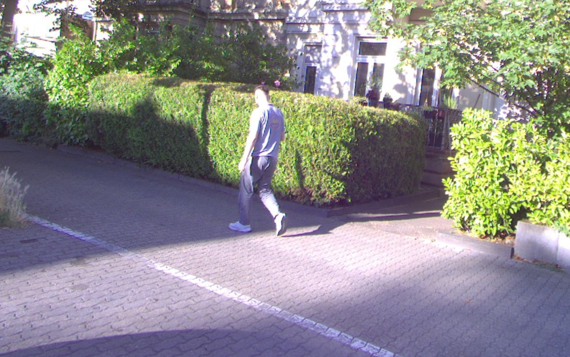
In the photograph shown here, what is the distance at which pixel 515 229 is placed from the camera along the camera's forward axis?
6.44 meters

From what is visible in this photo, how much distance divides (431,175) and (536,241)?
17.2 feet

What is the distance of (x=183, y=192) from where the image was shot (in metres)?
8.94

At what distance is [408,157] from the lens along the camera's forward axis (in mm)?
9380

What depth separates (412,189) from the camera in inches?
388

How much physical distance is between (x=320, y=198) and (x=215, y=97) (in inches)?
98.6

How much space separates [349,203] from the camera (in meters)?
8.15

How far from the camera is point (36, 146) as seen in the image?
13.1m

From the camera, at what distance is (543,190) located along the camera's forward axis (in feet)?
18.5

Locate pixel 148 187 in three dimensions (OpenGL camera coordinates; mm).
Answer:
(-2245, -130, -9113)

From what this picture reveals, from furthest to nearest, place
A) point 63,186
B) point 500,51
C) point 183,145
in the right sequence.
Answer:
1. point 183,145
2. point 63,186
3. point 500,51

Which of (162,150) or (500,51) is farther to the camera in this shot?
(162,150)

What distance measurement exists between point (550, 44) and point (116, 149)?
8.51 m

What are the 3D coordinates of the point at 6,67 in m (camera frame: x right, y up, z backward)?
(-7.09, 2.80, -14.37)

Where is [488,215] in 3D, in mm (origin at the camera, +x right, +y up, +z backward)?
(2556, -466, -6131)

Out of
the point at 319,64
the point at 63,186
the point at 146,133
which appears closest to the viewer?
the point at 63,186

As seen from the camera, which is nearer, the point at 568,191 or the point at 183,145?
the point at 568,191

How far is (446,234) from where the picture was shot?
21.4ft

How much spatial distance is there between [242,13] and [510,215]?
14.9 m

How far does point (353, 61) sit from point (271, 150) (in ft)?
29.7

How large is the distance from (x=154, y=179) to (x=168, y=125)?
1038 millimetres

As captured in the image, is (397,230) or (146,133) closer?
(397,230)

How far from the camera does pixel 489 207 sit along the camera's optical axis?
607cm
